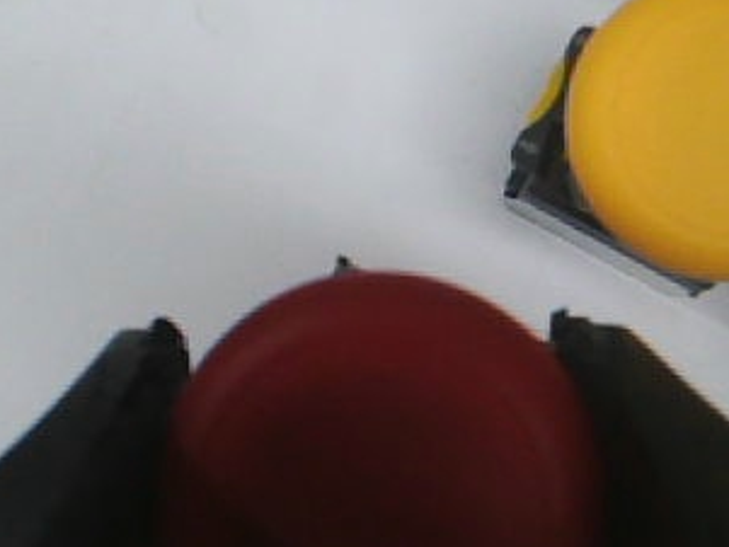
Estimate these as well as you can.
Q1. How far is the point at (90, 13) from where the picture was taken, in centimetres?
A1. 22.1

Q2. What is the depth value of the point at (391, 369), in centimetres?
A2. 10.3

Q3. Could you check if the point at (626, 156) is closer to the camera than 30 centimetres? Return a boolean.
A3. true

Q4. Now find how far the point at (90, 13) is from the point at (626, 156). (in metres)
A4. 0.120

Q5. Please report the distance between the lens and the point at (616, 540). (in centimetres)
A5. 10.5

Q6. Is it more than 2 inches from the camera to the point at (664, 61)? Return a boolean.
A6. true

